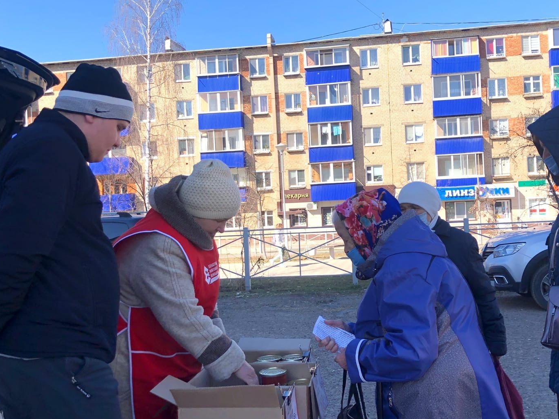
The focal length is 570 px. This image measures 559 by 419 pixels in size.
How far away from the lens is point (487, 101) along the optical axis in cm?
3745

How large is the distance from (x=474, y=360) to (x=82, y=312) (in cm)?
142

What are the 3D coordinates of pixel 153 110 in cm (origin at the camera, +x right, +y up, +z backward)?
(-612, 486, -2824)

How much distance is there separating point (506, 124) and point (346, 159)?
35.4 ft

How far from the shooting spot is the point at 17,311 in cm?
176

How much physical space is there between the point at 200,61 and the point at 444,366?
3969cm

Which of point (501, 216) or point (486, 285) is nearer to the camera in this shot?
point (486, 285)

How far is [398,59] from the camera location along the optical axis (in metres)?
38.3

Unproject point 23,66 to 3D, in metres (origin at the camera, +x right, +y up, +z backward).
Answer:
(-1.25, 0.70, -2.87)

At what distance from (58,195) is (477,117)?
3845cm

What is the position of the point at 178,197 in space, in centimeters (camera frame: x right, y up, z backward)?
(-42, 5, -239)

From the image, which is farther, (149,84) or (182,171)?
(182,171)

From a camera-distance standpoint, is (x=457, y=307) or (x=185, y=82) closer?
(x=457, y=307)

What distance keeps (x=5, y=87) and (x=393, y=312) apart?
2.23 metres

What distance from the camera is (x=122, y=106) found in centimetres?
203

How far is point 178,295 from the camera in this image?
2.20 m

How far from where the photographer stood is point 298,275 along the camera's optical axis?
43.9 feet

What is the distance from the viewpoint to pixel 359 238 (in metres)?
2.31

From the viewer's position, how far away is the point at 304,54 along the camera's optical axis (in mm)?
39035

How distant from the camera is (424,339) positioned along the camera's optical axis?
2.02 m

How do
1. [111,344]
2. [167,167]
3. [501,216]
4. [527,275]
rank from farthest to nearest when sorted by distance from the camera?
[501,216], [167,167], [527,275], [111,344]

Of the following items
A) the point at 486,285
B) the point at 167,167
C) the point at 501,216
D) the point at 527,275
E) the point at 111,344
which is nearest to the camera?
the point at 111,344

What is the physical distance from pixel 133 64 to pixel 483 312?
24046mm
